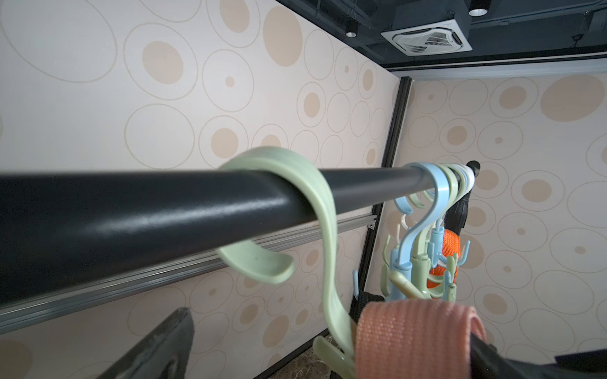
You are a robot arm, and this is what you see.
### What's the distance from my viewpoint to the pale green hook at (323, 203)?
2.9 inches.

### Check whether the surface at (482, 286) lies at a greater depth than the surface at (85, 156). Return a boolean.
True

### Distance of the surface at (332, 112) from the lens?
26.2 inches.

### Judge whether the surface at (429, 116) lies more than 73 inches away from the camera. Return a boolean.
False

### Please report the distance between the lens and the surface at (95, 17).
12.5 inches.

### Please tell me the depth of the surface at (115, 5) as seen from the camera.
12.8 inches.

